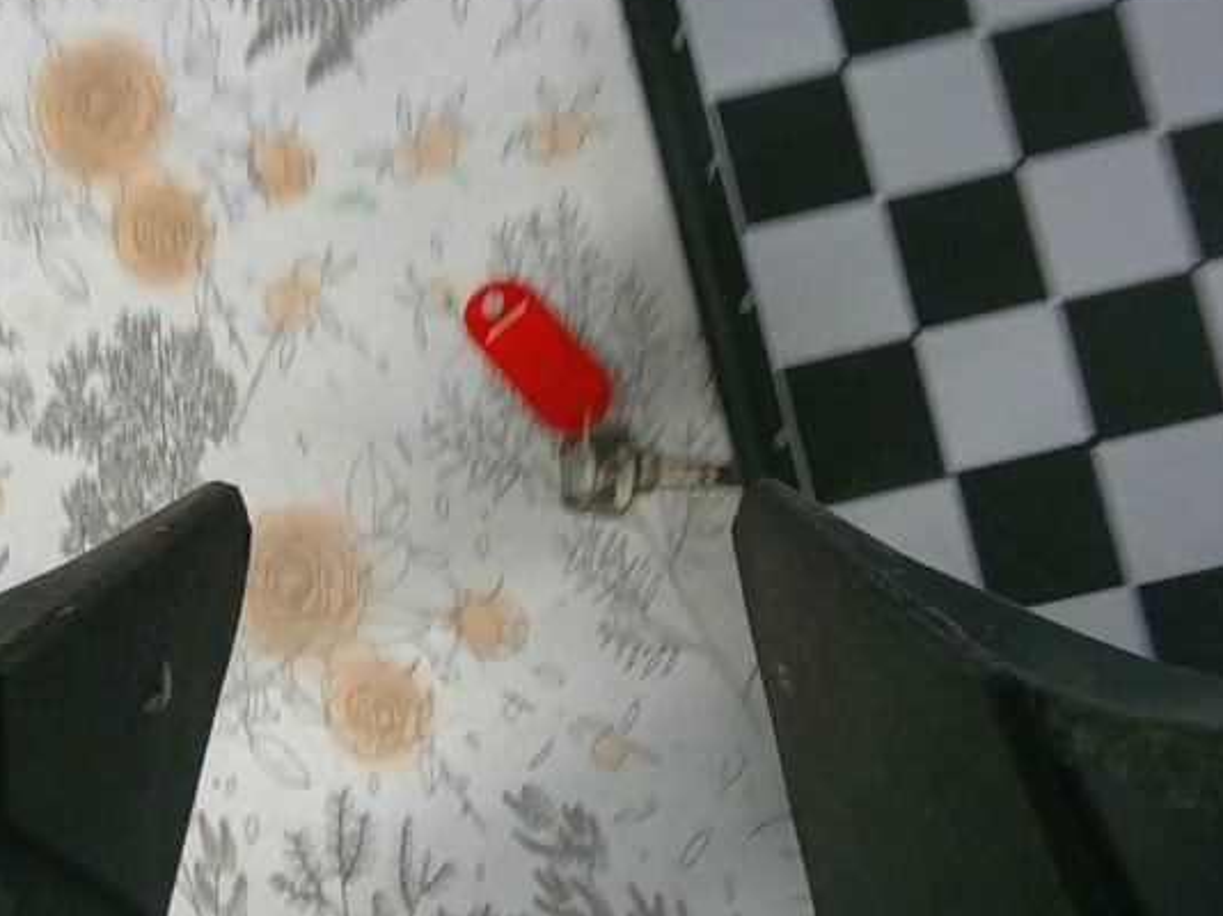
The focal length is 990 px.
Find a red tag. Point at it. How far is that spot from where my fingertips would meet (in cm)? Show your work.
Where the fingertips would meet: pixel (489, 502), depth ≈ 14.9 cm
Red tag: pixel (516, 328), depth ≈ 27.0 cm
Ahead = object depth − fingertip depth = 27.0 − 14.9 = 12.1 cm
Right of the fingertips ≈ 0.7 cm
Down from the fingertips ≈ -3.2 cm
Distance = √(ahead² + right² + down²) = √(12.1² + 0.7² + (-3.2)²) = 12.5 cm
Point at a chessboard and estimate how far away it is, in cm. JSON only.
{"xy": [1047, 72], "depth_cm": 24.8}
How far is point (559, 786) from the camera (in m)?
0.268
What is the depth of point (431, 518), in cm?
27.3
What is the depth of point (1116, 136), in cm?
24.6
